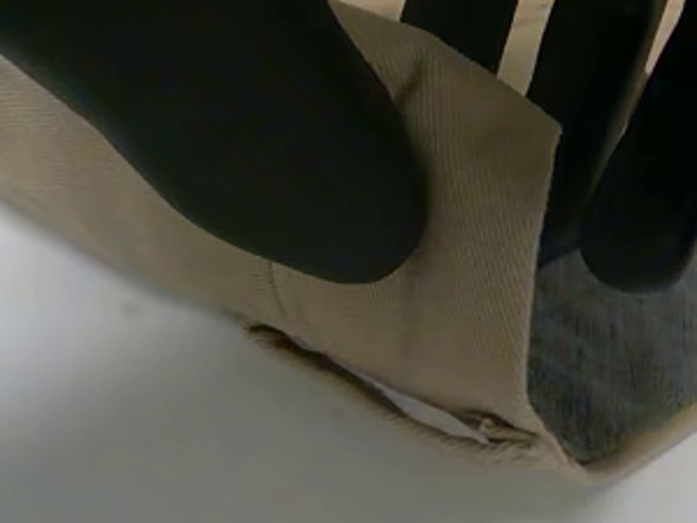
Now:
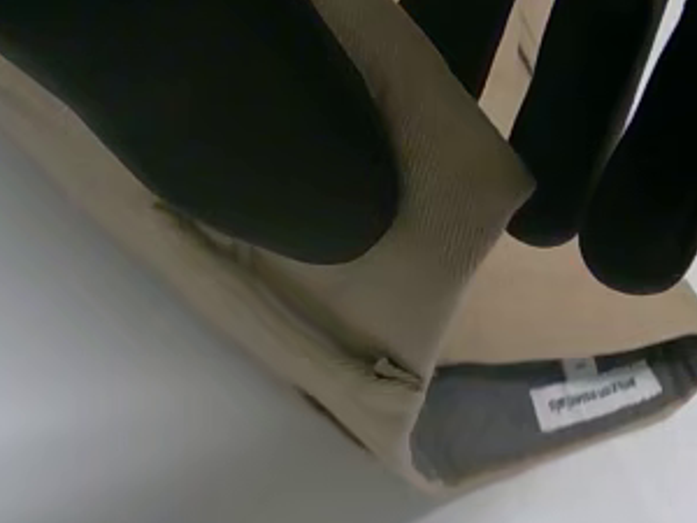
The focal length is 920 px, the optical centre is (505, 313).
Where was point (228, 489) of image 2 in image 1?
[379, 452]
